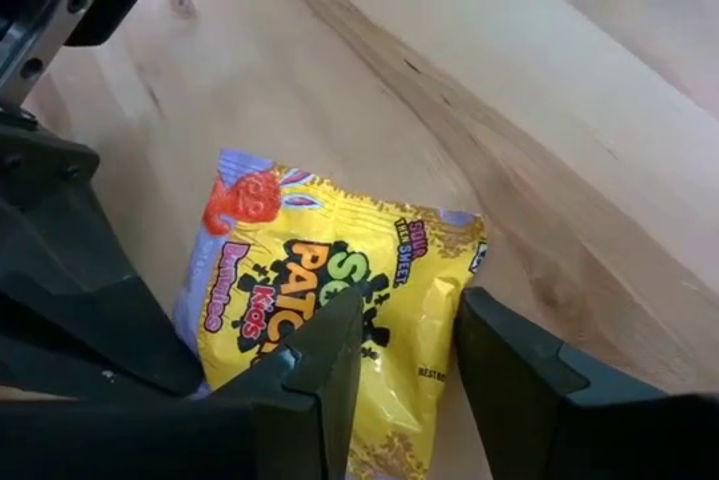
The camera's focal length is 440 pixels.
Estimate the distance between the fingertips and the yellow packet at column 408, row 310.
0.5 cm
